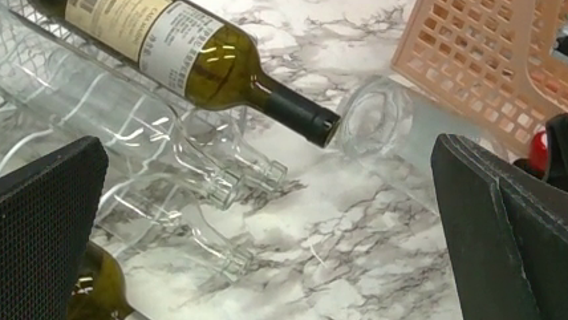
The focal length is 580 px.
how much do we shift the wrist sideways to center the fingers on the wine bottle at (105, 319)
Use cm. Return JSON. Count right as positive.
Answer: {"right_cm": -13}
Along the gripper's pointing direction, would the wine bottle at (105, 319) lie beyond a 3 cm advance? Return JSON.
Answer: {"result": true}
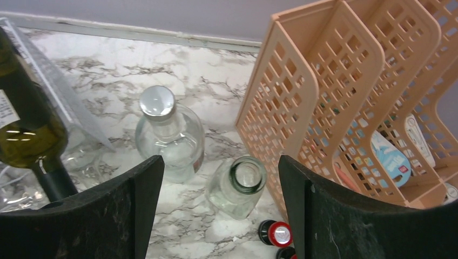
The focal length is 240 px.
how much do we shift the wrist sideways to center the fingers on the wine bottle
Use cm. Return JSON. Use signs: + is right.
Answer: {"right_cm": -21}
Along the gripper's pointing direction, would the wine bottle lie beyond a 17 cm advance? Return JSON.
Answer: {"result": false}
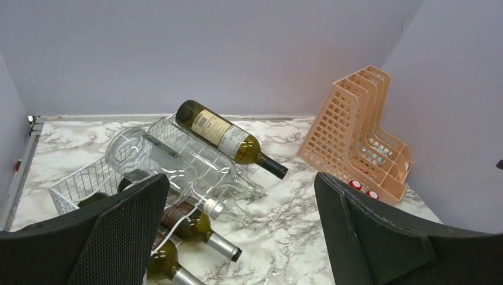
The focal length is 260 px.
how much do we shift the wrist sideways to center the fingers on the wine bottle at (165, 268)
Use cm. Return JSON. Count right as positive.
Answer: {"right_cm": -15}
Along the gripper's pointing direction, would the wine bottle at (165, 268) lie beyond a 5.2 cm advance? Return JSON.
Answer: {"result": false}
